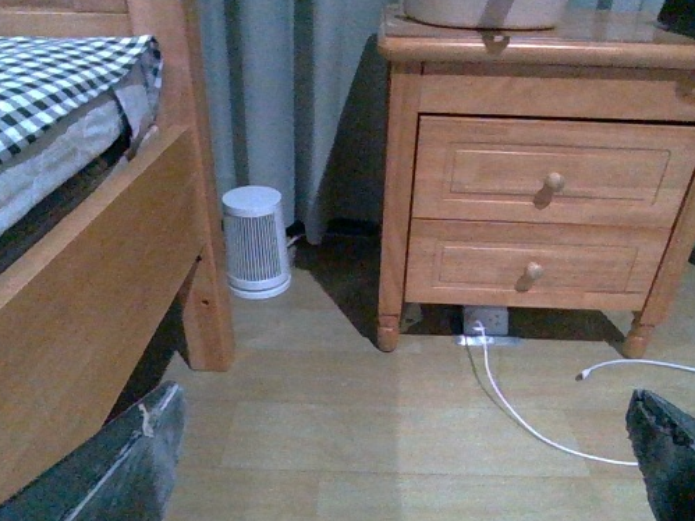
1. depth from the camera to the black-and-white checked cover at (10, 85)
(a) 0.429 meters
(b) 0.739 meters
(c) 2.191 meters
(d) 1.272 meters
(a) 0.429 meters
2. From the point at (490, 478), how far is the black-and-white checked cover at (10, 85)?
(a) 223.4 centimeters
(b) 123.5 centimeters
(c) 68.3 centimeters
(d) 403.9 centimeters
(c) 68.3 centimeters
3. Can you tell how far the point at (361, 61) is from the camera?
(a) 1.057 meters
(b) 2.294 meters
(a) 1.057 meters
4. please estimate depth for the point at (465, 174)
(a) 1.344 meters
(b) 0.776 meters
(b) 0.776 meters
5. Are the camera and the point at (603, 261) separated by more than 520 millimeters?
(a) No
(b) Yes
(b) Yes
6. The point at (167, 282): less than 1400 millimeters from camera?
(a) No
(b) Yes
(b) Yes
